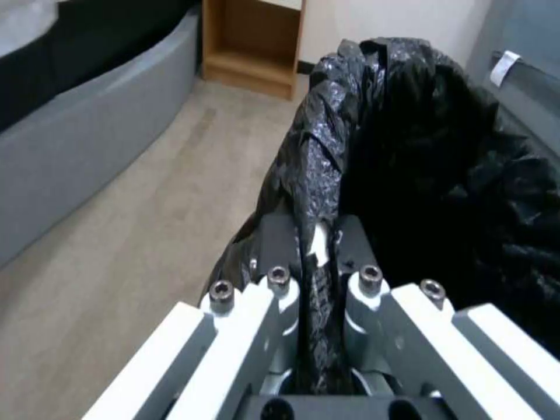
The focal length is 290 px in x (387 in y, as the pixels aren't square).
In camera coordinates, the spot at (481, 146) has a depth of 18 centimetres.
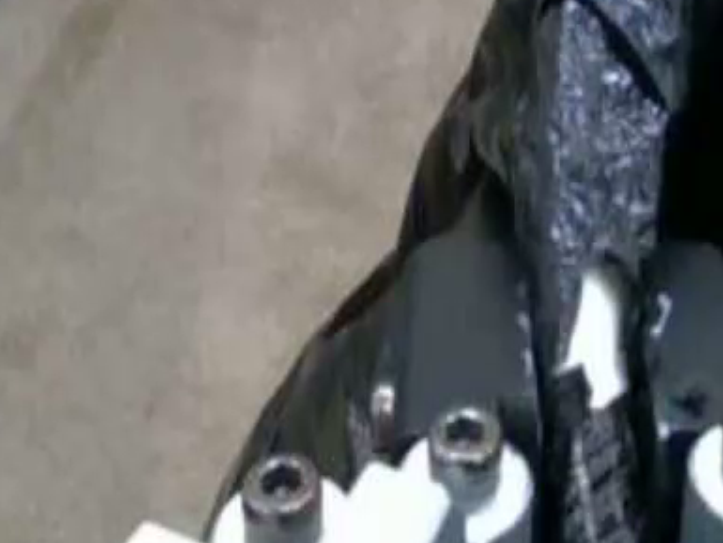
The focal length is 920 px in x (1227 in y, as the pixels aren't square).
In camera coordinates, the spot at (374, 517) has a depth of 8 centimetres.
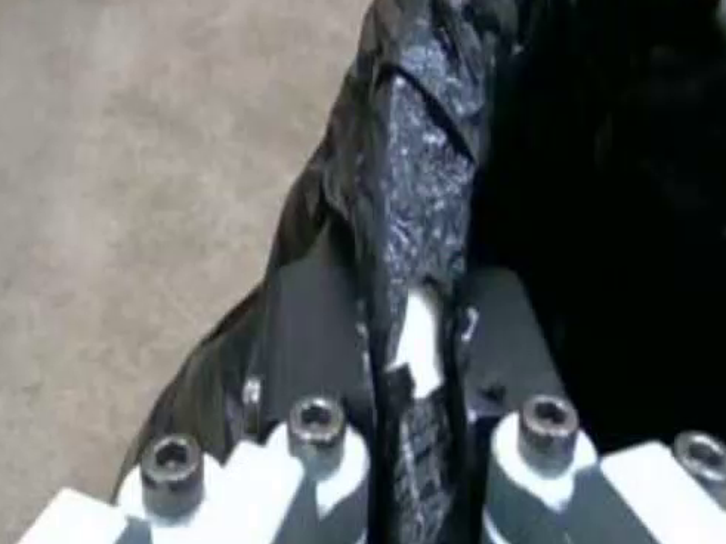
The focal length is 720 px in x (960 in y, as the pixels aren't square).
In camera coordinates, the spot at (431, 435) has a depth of 10 centimetres.
